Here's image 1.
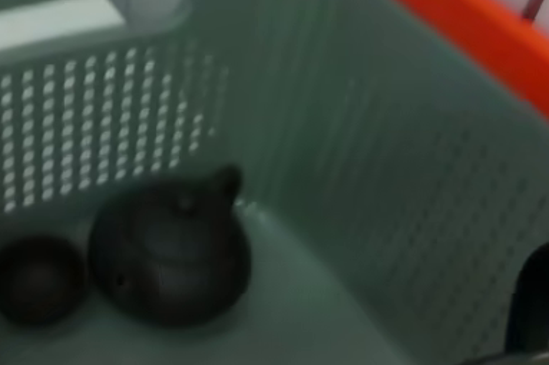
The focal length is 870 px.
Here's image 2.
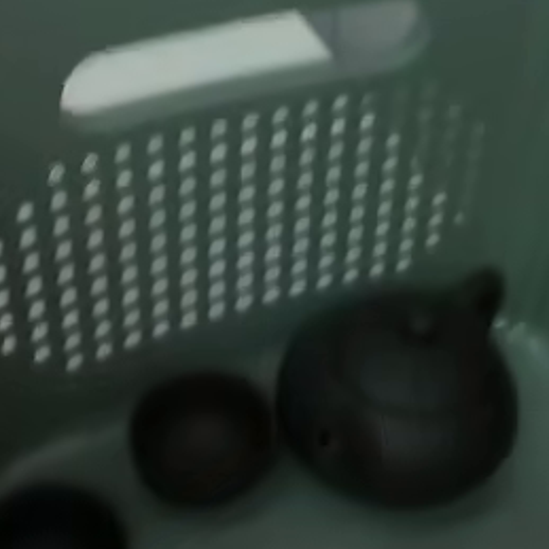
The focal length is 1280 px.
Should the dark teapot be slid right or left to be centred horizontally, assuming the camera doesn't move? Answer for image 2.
Left.
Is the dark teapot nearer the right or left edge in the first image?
Left.
